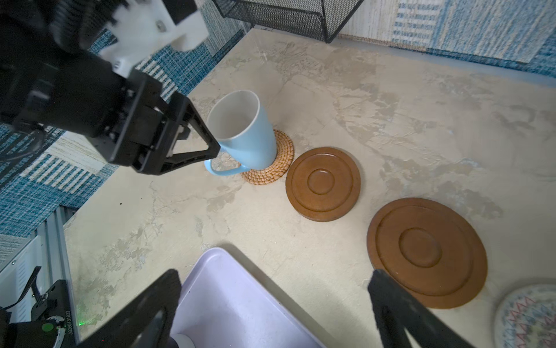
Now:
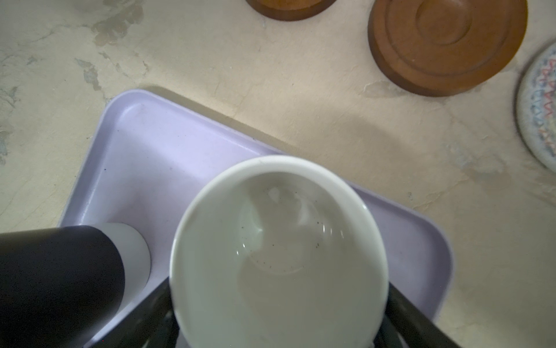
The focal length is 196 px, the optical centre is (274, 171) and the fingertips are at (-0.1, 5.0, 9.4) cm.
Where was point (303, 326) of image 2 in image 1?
out of view
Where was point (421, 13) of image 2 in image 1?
[403, 238]
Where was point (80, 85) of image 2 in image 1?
[192, 231]
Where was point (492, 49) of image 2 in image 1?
[458, 282]
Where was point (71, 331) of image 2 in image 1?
out of view
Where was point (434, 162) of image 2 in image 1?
out of view
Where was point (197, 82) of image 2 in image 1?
[254, 247]
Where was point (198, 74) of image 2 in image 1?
[255, 242]
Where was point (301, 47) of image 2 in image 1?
[321, 240]
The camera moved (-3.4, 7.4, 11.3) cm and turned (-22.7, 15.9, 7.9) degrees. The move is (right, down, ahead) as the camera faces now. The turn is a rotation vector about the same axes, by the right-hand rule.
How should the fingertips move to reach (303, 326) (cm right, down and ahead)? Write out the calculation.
In image 1: out of view, so can't triangulate
Depth ≈ 8.4 cm
Right of the camera ≈ 1.2 cm
Down from the camera ≈ 6.3 cm
From the fingertips = (right, down, depth) − fingertips = (1.2, 6.3, 8.4) − (-0.1, 5.0, 9.4) = (1.3, 1.3, -1.0) cm
Would the fingertips close on that exact spot? yes
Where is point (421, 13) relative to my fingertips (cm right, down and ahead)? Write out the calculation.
In image 1: (403, 238)
Lens distortion: small, but non-square pixels can throw off triangulation
Depth ≈ 15.7 cm
Right of the camera ≈ 11.8 cm
Down from the camera ≈ -11.9 cm
From the fingertips = (right, down, depth) − fingertips = (11.8, -11.9, 15.7) − (-0.1, 5.0, 9.4) = (11.9, -16.9, 6.3) cm
Would the fingertips close on that exact spot? no
